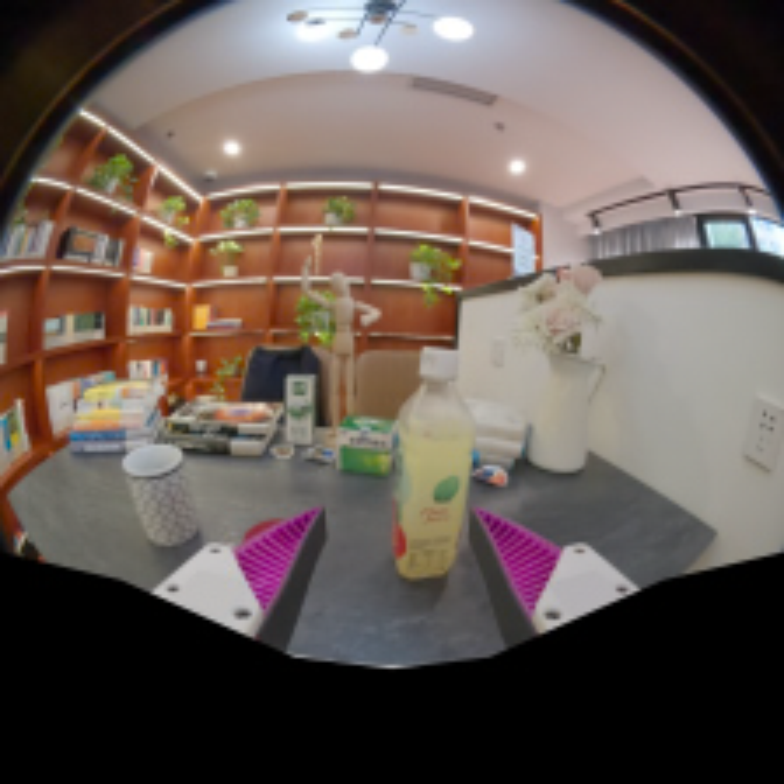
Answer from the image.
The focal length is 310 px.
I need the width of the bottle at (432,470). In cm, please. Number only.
6.0
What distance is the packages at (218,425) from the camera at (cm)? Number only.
52.1
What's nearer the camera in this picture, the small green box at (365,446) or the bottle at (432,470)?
bottle
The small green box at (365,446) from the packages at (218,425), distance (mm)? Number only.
297
